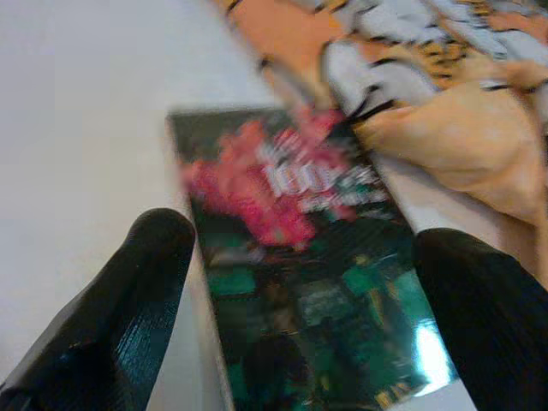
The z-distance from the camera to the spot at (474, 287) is 72 millimetres.
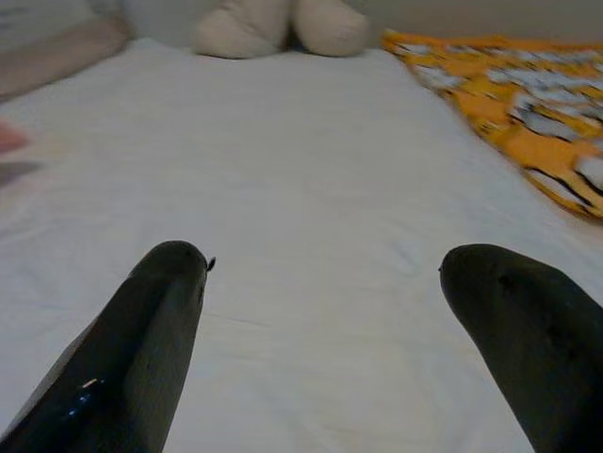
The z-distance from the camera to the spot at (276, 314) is 300 millimetres.
